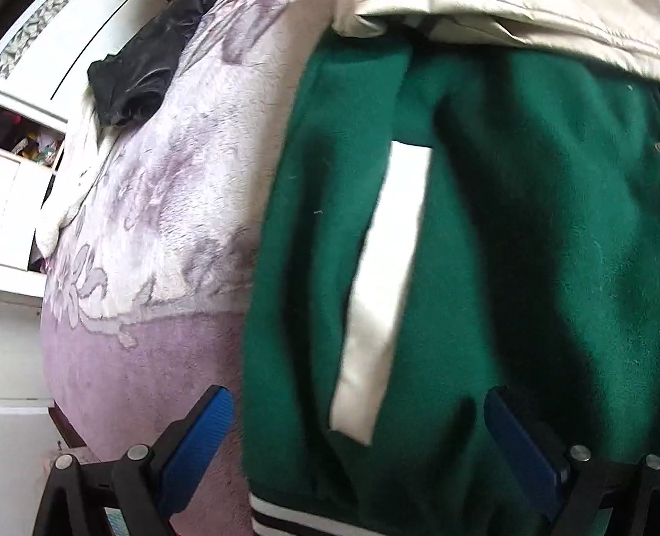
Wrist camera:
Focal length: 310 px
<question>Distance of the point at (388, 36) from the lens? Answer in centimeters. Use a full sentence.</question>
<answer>The point at (388, 36) is at a depth of 17 centimeters.</answer>
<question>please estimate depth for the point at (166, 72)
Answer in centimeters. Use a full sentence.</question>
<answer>The z-distance from the camera to the point at (166, 72) is 38 centimeters.</answer>
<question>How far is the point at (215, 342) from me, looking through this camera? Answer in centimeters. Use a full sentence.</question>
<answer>The distance from the camera to the point at (215, 342) is 21 centimeters.</answer>
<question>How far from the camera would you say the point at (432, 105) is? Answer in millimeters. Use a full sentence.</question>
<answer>The depth of the point at (432, 105) is 160 millimeters.</answer>
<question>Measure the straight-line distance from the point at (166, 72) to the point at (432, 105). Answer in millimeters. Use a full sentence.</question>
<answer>distance from the point at (166, 72) to the point at (432, 105) is roughly 462 millimeters</answer>
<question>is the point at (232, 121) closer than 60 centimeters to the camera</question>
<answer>Yep.</answer>
